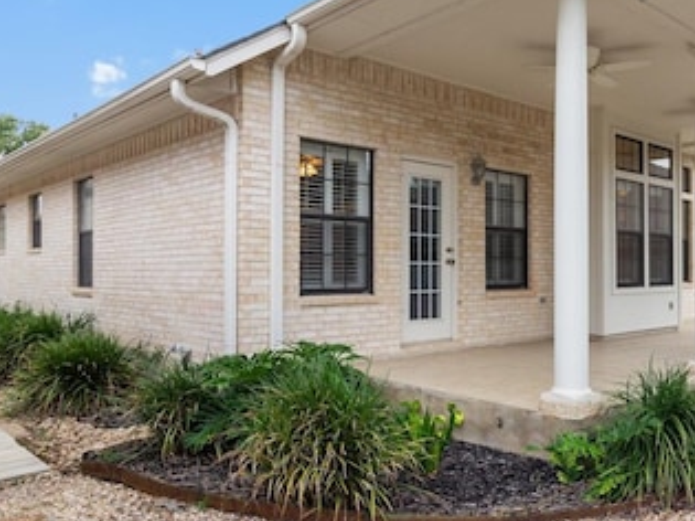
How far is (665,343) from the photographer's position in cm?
724

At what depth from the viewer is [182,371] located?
5.14 metres

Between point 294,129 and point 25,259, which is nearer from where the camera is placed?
point 294,129

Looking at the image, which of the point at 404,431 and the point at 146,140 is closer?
the point at 404,431

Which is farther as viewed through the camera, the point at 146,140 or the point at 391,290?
the point at 146,140

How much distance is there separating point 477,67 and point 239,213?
2837 millimetres

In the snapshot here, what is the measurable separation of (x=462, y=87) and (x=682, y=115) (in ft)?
10.6

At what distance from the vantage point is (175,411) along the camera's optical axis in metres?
4.82

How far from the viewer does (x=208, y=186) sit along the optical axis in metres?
6.45

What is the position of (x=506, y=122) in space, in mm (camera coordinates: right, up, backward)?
(1922, 1673, -7538)

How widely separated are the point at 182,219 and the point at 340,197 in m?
1.65

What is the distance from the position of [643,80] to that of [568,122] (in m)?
3.19

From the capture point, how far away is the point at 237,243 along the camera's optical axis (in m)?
5.84

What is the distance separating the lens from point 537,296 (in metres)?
7.78

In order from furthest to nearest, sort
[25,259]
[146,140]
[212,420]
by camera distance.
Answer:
1. [25,259]
2. [146,140]
3. [212,420]

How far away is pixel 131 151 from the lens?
27.2 ft

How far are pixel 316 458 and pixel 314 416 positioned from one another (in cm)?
26

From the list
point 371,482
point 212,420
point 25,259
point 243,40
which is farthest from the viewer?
point 25,259

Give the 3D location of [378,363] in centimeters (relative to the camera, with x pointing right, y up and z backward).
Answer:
(32, -100, -626)

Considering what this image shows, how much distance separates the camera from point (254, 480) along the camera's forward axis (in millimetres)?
3973

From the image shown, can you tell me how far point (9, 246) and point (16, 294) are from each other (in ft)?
3.69

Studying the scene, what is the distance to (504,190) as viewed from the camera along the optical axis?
767 centimetres

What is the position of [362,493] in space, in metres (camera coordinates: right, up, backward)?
(0.10, -1.29, -3.58)
